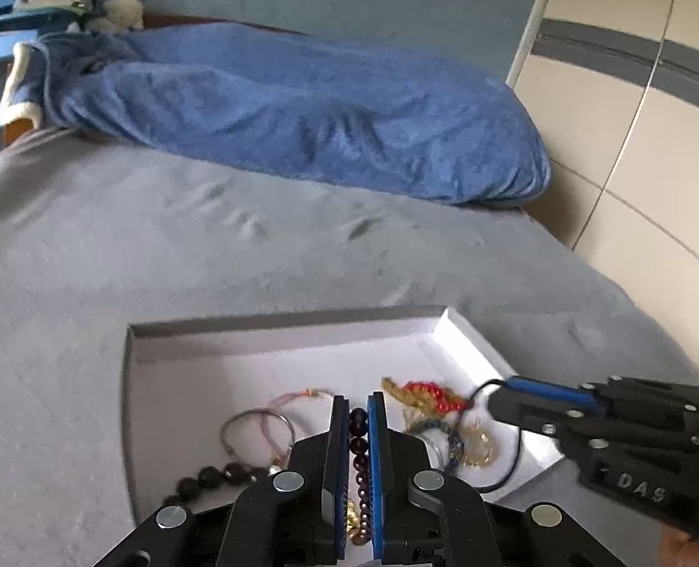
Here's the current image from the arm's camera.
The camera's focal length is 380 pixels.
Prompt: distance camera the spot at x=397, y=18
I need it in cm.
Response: roughly 136.5 cm

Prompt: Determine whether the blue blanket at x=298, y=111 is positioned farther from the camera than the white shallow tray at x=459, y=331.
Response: yes

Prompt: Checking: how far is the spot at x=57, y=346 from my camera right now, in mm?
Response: roughly 230 mm

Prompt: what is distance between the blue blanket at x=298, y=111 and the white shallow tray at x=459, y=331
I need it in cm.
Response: roughly 63.3 cm

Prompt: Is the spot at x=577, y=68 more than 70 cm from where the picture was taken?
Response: yes

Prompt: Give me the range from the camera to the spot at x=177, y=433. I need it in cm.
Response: roughly 21.2 cm

